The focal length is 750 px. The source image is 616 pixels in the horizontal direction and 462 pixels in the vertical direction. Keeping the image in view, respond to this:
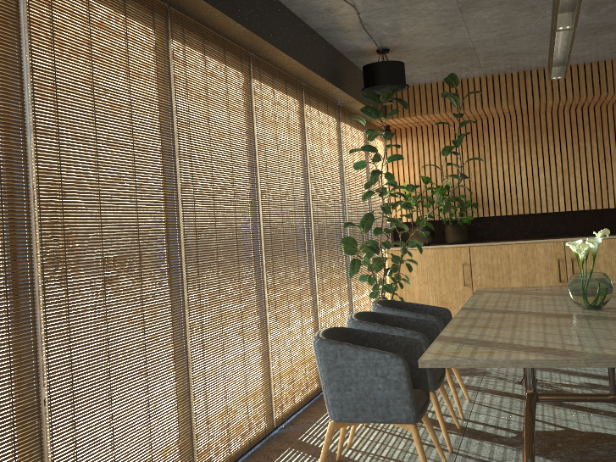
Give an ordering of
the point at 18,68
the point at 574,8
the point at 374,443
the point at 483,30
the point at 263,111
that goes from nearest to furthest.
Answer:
1. the point at 18,68
2. the point at 574,8
3. the point at 374,443
4. the point at 263,111
5. the point at 483,30

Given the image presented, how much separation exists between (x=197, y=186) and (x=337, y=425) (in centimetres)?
177

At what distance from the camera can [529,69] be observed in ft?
32.4

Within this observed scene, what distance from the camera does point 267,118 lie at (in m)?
6.37

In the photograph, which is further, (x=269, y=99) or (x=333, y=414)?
(x=269, y=99)

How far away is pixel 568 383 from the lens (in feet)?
23.9

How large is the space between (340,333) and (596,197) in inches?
274

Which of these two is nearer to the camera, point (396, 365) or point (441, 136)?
point (396, 365)

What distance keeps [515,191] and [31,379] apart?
900 cm

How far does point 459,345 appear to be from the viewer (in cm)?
409

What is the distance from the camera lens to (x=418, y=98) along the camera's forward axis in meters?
10.3

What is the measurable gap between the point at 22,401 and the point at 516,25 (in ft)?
20.2

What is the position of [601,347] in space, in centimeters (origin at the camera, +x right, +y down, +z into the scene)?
(143, 57, 379)

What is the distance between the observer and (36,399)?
3231mm

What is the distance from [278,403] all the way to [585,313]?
249 cm

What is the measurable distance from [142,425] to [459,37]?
5.45m

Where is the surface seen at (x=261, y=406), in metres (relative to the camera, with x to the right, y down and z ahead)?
(-0.36, 1.34, 5.80)

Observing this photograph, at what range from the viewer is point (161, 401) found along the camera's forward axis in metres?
4.30

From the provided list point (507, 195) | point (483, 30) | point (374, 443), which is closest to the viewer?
point (374, 443)

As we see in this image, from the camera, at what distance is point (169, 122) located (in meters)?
4.61

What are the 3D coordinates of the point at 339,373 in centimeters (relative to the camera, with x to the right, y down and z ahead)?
(19, 86, 462)

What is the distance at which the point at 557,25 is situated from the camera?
17.6 feet

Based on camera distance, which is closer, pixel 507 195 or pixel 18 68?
pixel 18 68
